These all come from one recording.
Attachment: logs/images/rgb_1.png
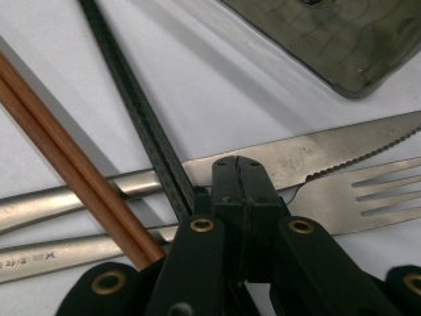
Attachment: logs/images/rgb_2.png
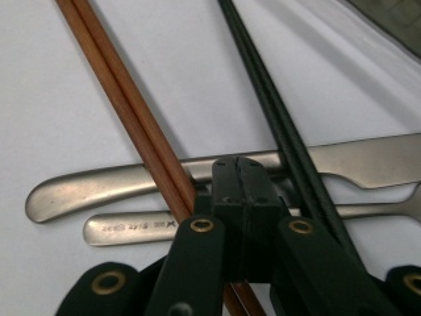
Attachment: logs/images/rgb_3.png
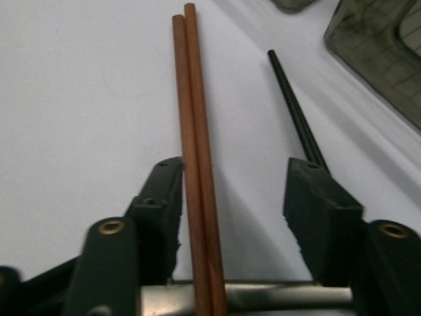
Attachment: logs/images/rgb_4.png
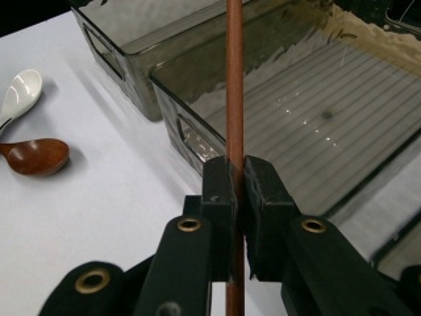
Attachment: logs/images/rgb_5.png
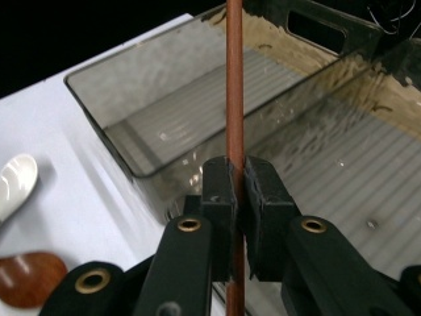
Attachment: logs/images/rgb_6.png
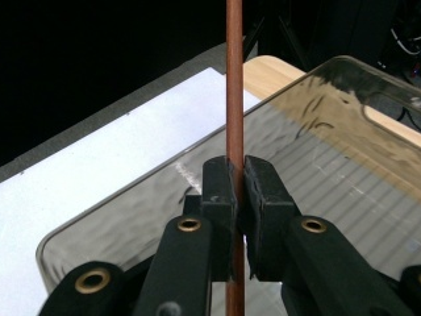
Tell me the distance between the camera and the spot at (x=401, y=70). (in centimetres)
125.1
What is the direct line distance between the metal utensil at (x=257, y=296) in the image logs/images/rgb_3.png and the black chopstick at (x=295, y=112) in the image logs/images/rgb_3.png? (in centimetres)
8.9
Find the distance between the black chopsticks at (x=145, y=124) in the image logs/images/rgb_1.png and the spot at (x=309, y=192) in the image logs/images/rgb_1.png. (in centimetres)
7.4
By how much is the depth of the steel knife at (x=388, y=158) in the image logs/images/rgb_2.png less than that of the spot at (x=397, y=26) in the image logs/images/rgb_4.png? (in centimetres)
17.5
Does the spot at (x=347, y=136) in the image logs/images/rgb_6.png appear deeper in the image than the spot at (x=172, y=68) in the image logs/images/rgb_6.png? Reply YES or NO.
NO
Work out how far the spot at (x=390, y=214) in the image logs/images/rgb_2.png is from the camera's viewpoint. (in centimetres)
11.2
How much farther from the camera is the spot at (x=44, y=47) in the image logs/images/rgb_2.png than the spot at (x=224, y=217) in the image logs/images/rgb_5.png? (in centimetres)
7.3
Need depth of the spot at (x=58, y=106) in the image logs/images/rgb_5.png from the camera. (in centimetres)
36.0
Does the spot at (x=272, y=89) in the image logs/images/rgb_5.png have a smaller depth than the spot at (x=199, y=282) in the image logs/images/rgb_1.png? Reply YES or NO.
NO
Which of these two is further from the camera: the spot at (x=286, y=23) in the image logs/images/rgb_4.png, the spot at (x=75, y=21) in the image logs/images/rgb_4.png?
spot at (x=75, y=21) in the image logs/images/rgb_4.png
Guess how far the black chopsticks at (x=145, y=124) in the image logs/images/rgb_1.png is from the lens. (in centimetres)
12.2
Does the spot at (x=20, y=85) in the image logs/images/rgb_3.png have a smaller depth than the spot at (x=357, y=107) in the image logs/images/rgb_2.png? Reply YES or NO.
NO
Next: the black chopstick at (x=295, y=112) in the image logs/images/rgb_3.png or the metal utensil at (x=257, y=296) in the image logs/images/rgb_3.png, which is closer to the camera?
metal utensil
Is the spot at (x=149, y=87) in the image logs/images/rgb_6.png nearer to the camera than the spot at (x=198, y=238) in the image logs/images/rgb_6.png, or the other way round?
spot at (x=198, y=238) in the image logs/images/rgb_6.png
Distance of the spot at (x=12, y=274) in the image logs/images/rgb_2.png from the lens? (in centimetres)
11.2
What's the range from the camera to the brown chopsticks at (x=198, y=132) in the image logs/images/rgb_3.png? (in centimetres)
14.6
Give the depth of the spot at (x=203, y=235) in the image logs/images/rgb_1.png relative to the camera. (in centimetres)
6.4
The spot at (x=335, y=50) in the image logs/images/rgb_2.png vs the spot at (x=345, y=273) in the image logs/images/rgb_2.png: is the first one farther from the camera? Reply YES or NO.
YES
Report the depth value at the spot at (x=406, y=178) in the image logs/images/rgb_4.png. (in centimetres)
21.9
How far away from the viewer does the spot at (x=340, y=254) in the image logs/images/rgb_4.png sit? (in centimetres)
5.9
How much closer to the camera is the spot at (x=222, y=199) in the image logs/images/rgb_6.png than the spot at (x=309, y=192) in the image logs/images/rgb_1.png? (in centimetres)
4.2
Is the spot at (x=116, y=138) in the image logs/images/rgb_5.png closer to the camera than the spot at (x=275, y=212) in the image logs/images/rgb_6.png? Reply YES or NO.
NO
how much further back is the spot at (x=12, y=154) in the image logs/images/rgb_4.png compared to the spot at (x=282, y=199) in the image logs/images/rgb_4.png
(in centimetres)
18.1
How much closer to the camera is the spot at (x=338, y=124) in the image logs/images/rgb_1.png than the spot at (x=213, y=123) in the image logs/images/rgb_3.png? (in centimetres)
2.8
